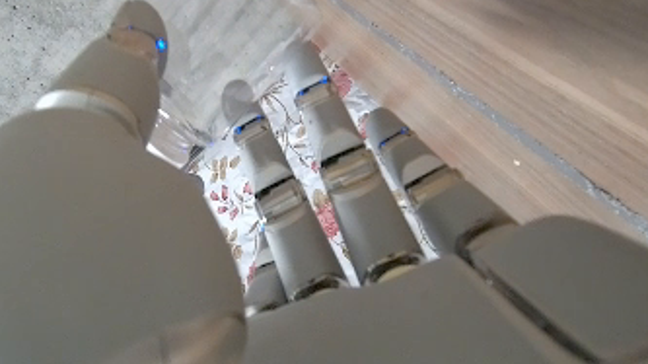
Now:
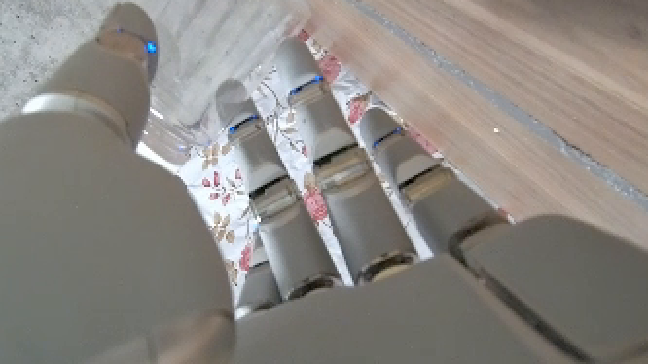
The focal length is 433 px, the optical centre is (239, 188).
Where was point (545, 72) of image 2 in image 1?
[575, 117]
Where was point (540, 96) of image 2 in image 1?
[567, 137]
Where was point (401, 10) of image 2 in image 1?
[420, 39]
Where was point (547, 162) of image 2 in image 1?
[571, 198]
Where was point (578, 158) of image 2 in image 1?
[606, 200]
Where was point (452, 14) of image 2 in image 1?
[475, 50]
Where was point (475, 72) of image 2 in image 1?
[497, 106]
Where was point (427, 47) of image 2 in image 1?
[445, 76]
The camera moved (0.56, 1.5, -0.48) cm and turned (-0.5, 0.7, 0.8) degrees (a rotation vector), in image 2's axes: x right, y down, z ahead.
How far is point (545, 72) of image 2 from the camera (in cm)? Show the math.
Same point in image 1: (575, 117)
Lens distortion: small, but non-square pixels can throw off triangulation
Estimated depth ≈ 19.0 cm
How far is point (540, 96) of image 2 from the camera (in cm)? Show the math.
Same point in image 1: (567, 137)
Lens distortion: small, but non-square pixels can throw off triangulation
Estimated depth ≈ 21.1 cm
